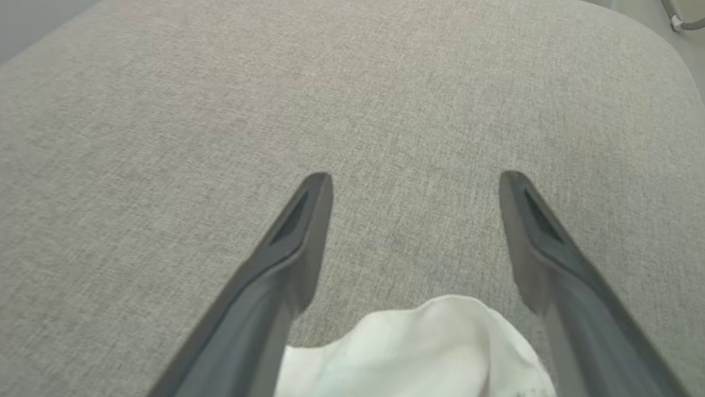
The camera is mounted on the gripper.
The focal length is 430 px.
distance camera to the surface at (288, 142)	8.9 in
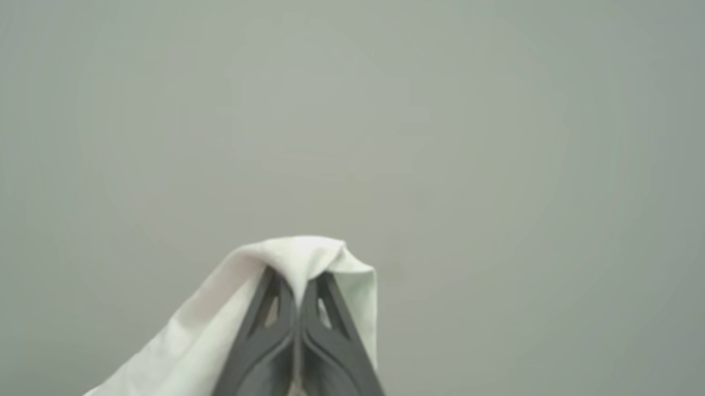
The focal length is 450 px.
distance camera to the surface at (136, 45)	21.6 in
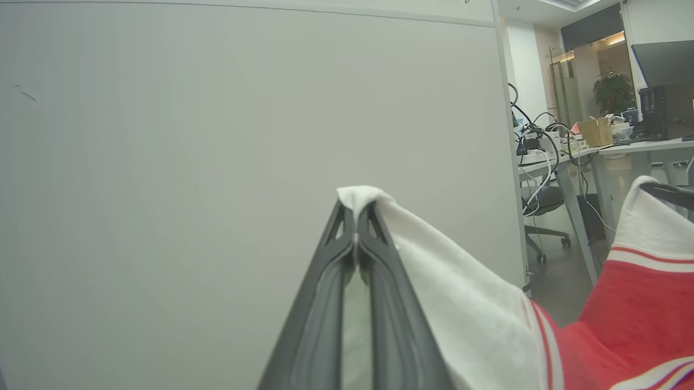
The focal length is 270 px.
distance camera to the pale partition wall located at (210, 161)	18.8 in
